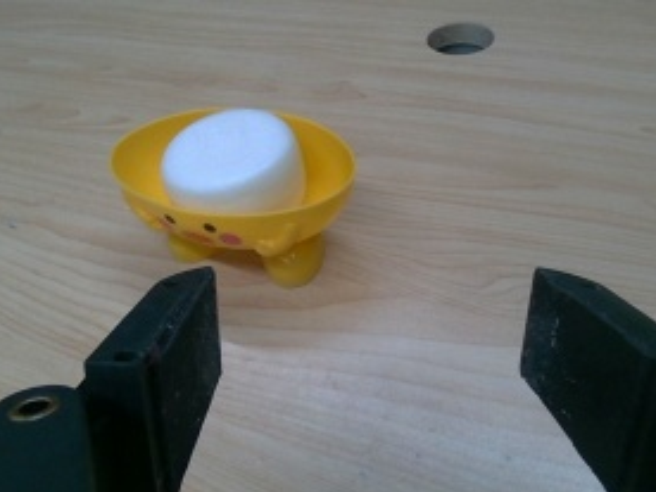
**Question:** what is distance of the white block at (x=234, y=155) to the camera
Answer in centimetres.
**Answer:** The white block at (x=234, y=155) sits about 22.9cm away.

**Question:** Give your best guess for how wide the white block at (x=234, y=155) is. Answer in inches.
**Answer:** 2.5in or so.

